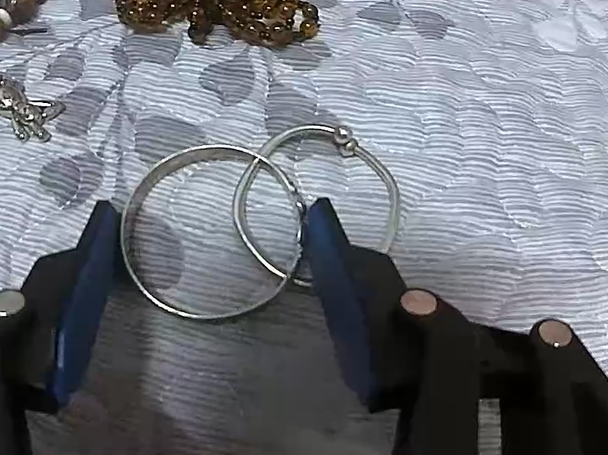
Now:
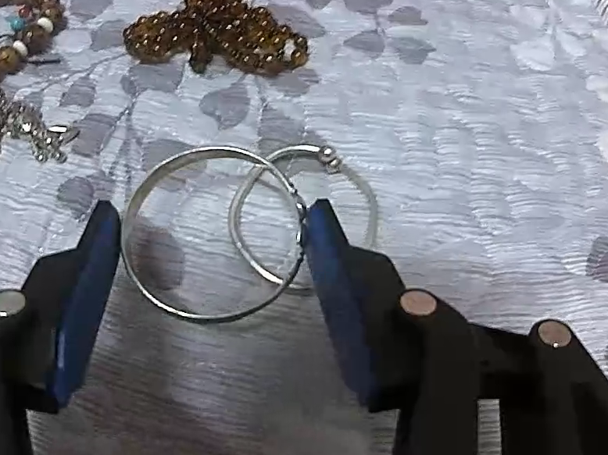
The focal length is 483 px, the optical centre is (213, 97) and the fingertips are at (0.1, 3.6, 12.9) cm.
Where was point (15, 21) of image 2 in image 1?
out of view
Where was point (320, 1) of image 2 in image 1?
out of view
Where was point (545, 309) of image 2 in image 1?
[577, 310]
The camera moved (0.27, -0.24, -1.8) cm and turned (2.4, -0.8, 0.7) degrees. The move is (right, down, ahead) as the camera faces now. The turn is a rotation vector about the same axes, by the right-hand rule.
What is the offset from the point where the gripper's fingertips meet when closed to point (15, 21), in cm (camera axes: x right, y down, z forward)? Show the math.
Same point in image 1: out of view, so can't triangulate
Depth by eye ≈ 21.0 cm
Right of the camera ≈ -9.3 cm
Down from the camera ≈ -3.6 cm
Offset = (right, down, depth) - fingertips = (-9.3, -3.6, 21.0) - (0.1, 3.6, 12.9) = (-9.4, -7.2, 8.1) cm
Between the fingers? no
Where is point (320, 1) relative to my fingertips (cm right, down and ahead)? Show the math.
Same point in image 1: out of view, so can't triangulate
Depth by eye ≈ 21.8 cm
Right of the camera ≈ 5.0 cm
Down from the camera ≈ -4.5 cm
Offset = (right, down, depth) - fingertips = (5.0, -4.5, 21.8) - (0.1, 3.6, 12.9) = (4.9, -8.1, 8.9) cm
Between the fingers? no
